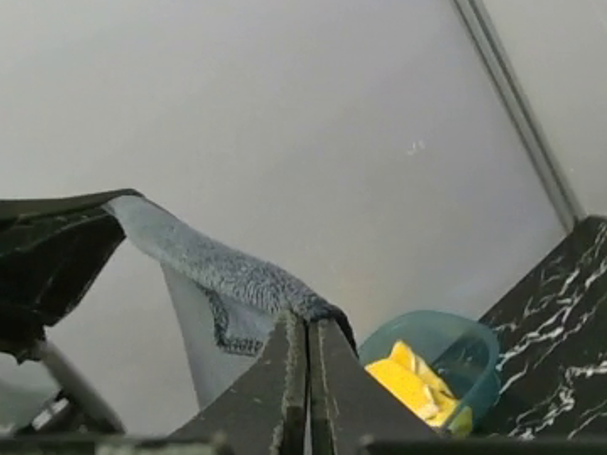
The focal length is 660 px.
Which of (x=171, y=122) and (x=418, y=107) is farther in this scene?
(x=418, y=107)

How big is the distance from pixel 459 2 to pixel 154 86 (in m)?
0.467

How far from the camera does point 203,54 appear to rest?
2.837 ft

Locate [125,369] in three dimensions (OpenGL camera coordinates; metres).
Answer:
(-0.237, -0.190, -0.882)

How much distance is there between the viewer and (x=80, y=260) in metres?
0.365

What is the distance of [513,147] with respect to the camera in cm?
107.2

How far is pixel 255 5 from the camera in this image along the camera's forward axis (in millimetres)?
879

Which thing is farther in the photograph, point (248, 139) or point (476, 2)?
point (476, 2)

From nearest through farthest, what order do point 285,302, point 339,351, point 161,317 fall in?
point 339,351 → point 285,302 → point 161,317

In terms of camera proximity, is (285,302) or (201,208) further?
(201,208)

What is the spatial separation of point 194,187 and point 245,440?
0.826 meters

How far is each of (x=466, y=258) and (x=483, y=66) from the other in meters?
0.306

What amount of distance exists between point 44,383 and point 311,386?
22.68 inches

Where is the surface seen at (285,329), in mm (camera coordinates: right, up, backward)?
(-3, -20, -127)

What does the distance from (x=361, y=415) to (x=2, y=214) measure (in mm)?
302

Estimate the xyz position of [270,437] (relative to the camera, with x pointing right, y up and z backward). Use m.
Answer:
(-0.004, -0.025, -0.078)

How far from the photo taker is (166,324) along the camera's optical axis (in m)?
0.893

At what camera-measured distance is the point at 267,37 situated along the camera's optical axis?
89.2 centimetres

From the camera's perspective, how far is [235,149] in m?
0.900

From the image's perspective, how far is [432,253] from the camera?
1046 mm

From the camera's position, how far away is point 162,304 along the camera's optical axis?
886 mm

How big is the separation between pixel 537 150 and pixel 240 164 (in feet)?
1.639

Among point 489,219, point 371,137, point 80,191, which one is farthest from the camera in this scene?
point 489,219
